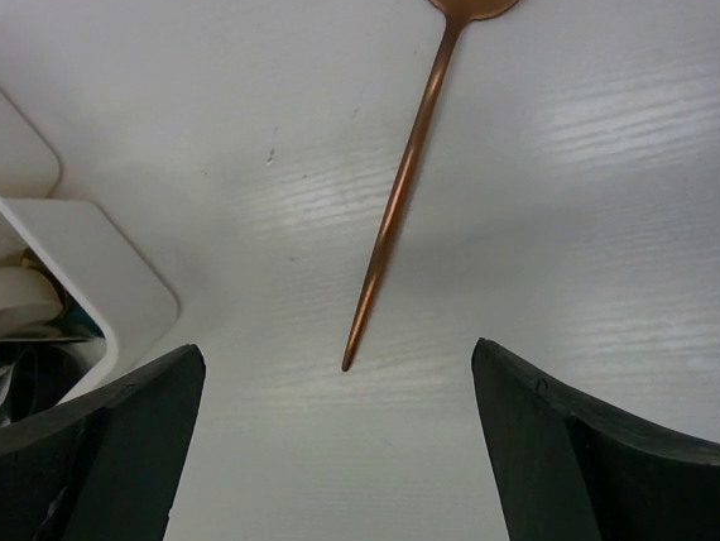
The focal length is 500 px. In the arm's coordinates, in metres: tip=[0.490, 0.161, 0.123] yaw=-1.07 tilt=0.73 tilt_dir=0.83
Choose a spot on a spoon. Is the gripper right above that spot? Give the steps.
Spoon: pixel (466, 1)
Spot straight below the gripper: (399, 292)
Error right in the image: about 0.030 m
Error up in the image: about 0.119 m
Image right, in the arm's axes = (cos(yaw), sin(yaw)) = (cos(-1.07), sin(-1.07)) = (0.480, -0.877)
Image up, in the arm's axes = (-sin(yaw), cos(yaw)) = (0.877, 0.480)
Move = error right * image right + error up * image up = 0.030 * (0.480, -0.877) + 0.119 * (0.877, 0.480) = (0.119, 0.031) m
Target = tip + move = (0.490, 0.161) + (0.119, 0.031) = (0.609, 0.192) m
Length of the move = sqrt(0.119^2 + 0.031^2) = 0.123 m
Lined up (within 0.02 m)? 0.123 >= 0.02, so no
